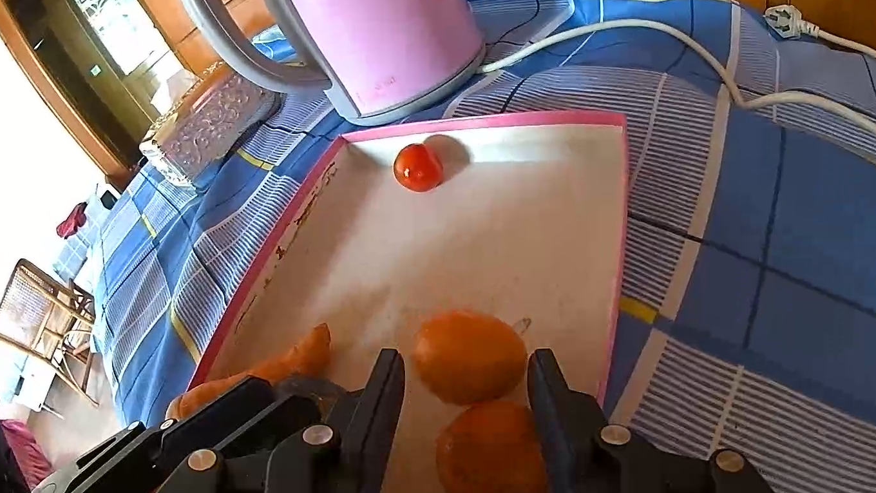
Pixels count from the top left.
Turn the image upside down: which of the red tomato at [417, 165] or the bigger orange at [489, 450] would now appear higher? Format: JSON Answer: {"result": "the bigger orange"}
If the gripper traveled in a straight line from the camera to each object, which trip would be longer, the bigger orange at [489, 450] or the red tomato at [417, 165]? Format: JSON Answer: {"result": "the red tomato"}
